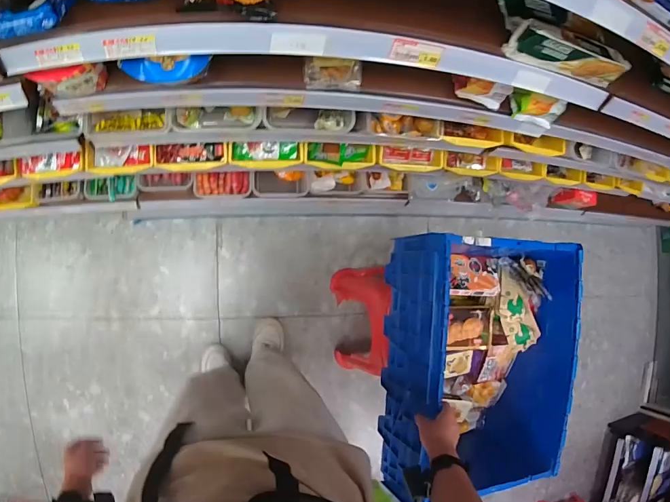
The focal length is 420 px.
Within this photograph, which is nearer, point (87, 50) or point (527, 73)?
point (87, 50)

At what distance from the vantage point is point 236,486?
0.428 m

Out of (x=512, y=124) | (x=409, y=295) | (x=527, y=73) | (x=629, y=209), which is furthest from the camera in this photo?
(x=629, y=209)

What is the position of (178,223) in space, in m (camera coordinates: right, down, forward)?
(-0.548, -0.100, 1.404)

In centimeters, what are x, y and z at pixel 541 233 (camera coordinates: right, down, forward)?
(99.1, -9.1, 183.7)

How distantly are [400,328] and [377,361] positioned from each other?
378mm

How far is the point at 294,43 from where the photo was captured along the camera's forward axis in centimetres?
45.2

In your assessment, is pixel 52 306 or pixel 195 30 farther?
pixel 52 306

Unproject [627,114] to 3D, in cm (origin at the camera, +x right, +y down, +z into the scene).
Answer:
(52.9, -24.7, 58.8)

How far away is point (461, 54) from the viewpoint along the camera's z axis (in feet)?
1.640

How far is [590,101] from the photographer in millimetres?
567

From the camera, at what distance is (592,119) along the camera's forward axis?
0.668 metres

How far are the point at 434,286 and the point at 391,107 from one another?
0.348m

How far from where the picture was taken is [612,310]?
1859 mm

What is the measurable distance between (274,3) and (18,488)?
6.896 feet

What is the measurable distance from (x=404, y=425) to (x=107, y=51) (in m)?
0.874

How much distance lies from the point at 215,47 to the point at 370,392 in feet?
4.740

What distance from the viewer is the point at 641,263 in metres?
1.866

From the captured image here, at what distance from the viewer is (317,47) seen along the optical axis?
18.06 inches

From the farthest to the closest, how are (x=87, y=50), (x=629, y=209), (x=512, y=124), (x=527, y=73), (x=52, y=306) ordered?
(x=629, y=209), (x=52, y=306), (x=512, y=124), (x=527, y=73), (x=87, y=50)

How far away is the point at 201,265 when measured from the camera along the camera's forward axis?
143.4cm

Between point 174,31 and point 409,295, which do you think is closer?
point 174,31

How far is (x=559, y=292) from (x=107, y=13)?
3.428 feet
